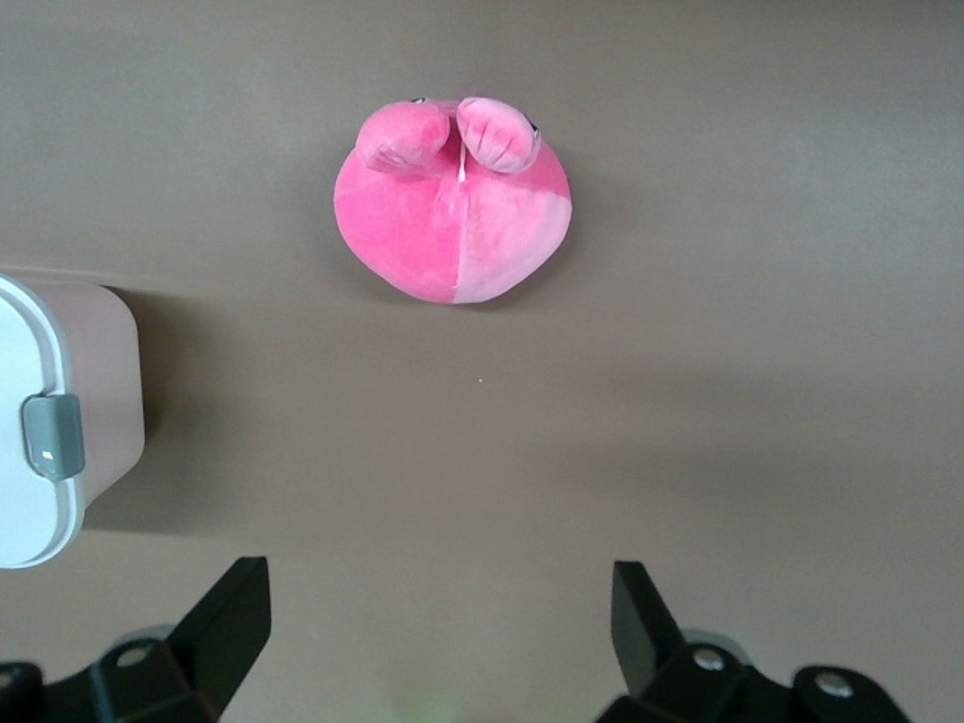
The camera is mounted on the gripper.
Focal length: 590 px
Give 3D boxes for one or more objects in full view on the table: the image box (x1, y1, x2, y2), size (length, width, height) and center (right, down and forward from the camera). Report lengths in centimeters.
- pink plush toy: [334, 98, 571, 303]; [17.0, 13.2, 19.1]; [-1.9, -11.2, 44.3] cm

